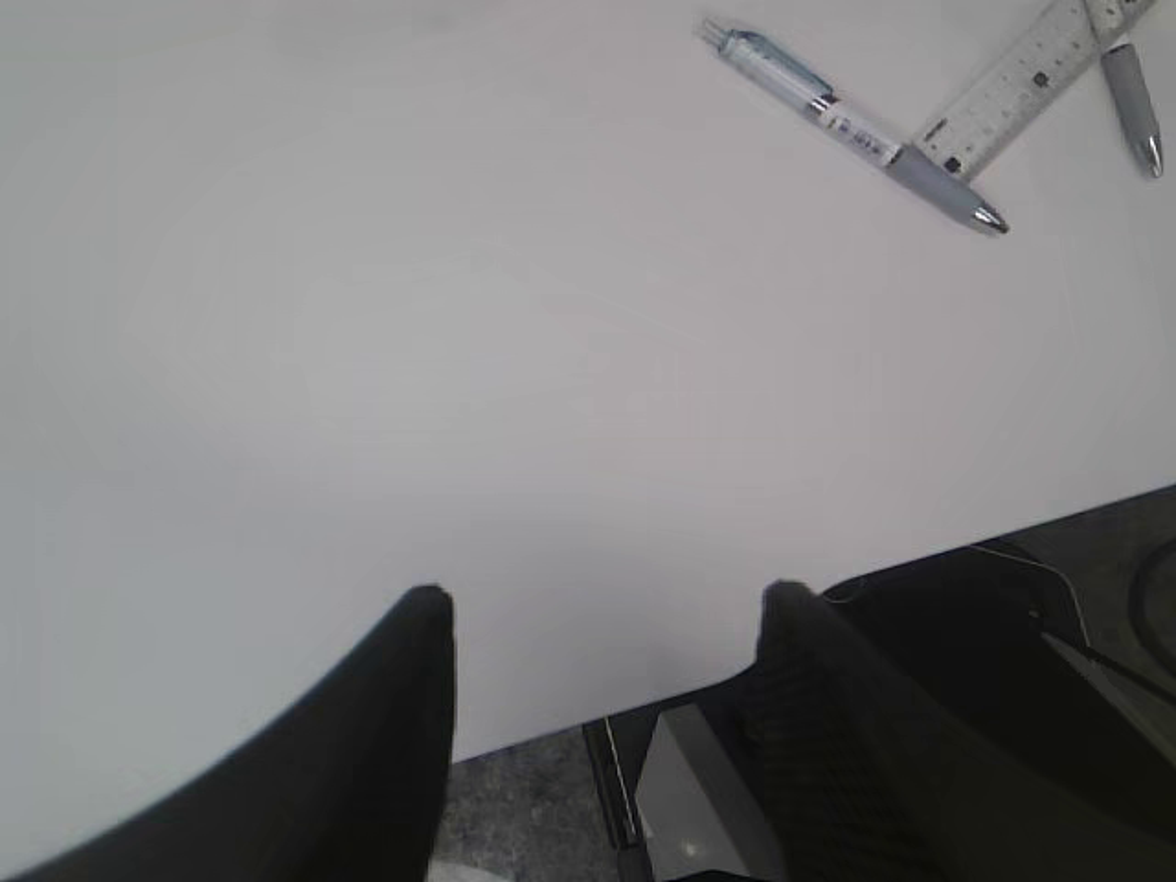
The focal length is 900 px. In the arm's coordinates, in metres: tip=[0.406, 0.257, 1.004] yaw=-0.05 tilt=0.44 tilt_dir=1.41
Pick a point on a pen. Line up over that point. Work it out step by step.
Pen: pixel (745, 50)
Where the gripper would land: (565, 532)
Gap right in the image ≈ 0.070 m
Gap up in the image ≈ 0.194 m
Image right, in the arm's axes = (cos(yaw), sin(yaw)) = (cos(-0.05), sin(-0.05)) = (0.999, -0.050)
Image up, in the arm's axes = (-sin(yaw), cos(yaw)) = (0.050, 0.999)
Move = gap right × image right + gap up × image up = 0.070 × (0.999, -0.050) + 0.194 × (0.050, 0.999) = (0.080, 0.190) m
Target = tip + move = (0.406, 0.257) + (0.080, 0.190) = (0.486, 0.447) m
Distance to move = √(0.080² + 0.190²) = 0.206 m
Already lined up (within 0.02 m)? 0.206 ≥ 0.02, so no
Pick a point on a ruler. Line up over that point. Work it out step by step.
Ruler: pixel (978, 124)
Where the gripper would land: (565, 532)
Gap right in the image ≈ 0.169 m
Gap up in the image ≈ 0.169 m
Image right, in the arm's axes = (cos(yaw), sin(yaw)) = (cos(-0.05), sin(-0.05)) = (0.999, -0.050)
Image up, in the arm's axes = (-sin(yaw), cos(yaw)) = (0.050, 0.999)
Move = gap right × image right + gap up × image up = 0.169 × (0.999, -0.050) + 0.169 × (0.050, 0.999) = (0.177, 0.160) m
Target = tip + move = (0.406, 0.257) + (0.177, 0.160) = (0.583, 0.417) m
Distance to move = √(0.177² + 0.160²) = 0.239 m
Already lined up (within 0.02 m)? 0.239 ≥ 0.02, so no
